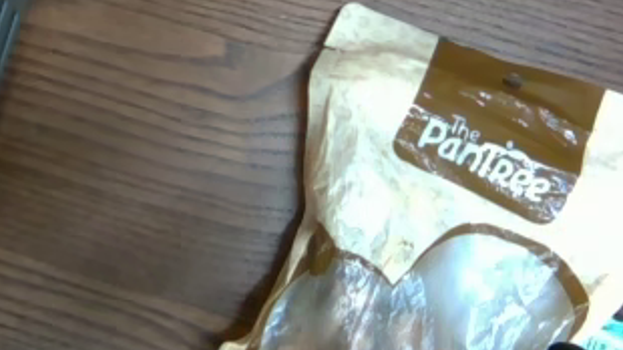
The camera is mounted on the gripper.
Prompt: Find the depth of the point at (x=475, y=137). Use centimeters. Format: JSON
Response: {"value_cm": 29.4}

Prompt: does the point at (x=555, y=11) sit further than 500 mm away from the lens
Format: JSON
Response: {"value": false}

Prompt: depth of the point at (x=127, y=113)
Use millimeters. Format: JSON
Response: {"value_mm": 296}

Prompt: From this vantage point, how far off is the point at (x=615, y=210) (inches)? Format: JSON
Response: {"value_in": 12.0}

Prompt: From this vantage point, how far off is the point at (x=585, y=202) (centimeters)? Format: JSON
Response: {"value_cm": 30.2}

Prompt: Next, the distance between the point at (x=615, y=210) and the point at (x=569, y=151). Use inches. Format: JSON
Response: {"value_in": 1.2}

